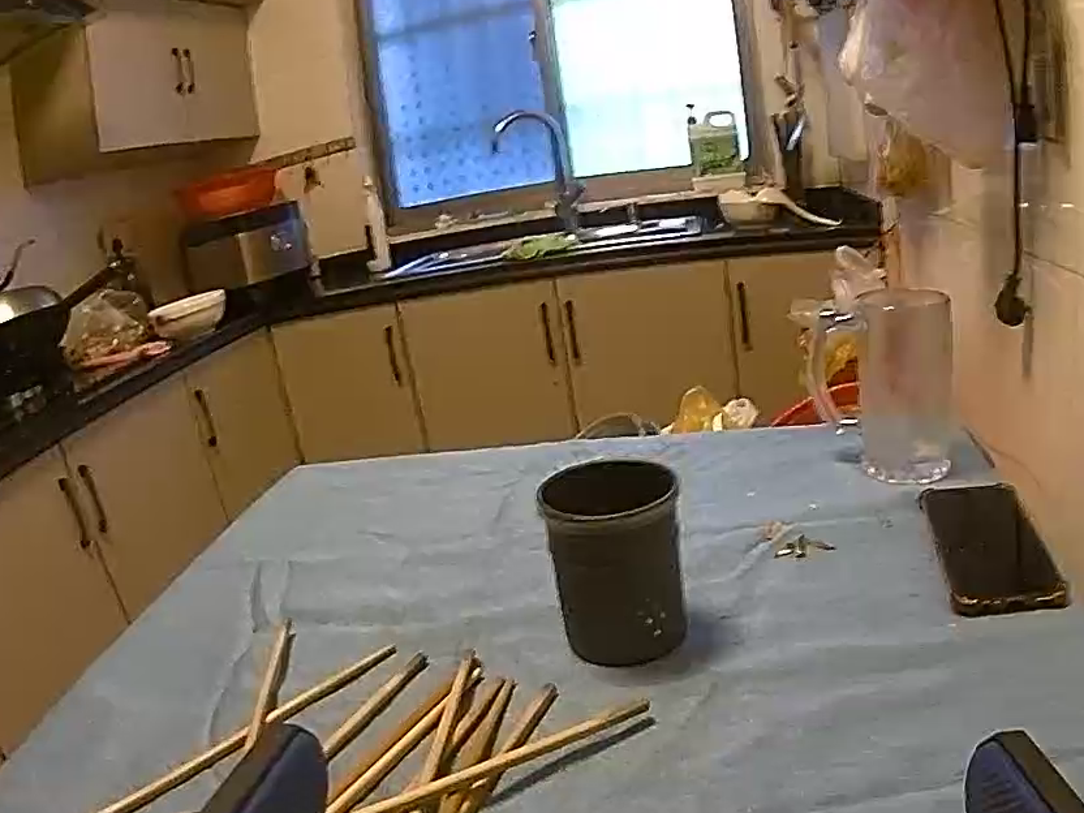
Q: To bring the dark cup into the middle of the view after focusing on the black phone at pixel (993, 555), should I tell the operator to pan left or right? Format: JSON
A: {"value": "left"}
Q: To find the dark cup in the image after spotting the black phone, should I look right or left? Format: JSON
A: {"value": "left"}
